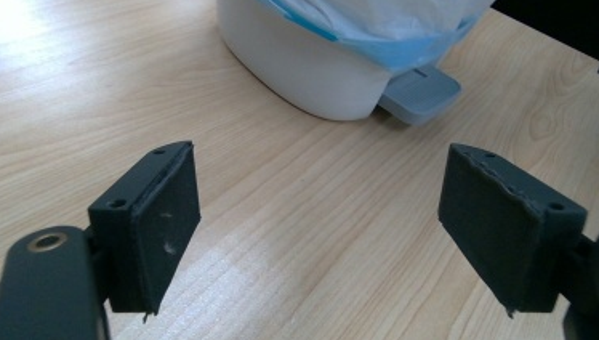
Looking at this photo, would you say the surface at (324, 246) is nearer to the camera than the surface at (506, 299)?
No

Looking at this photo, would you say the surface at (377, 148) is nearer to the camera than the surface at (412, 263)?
No

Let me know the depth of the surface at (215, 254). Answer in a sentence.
It's about 182 mm away.

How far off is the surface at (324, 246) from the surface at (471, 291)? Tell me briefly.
Looks like 87 mm.

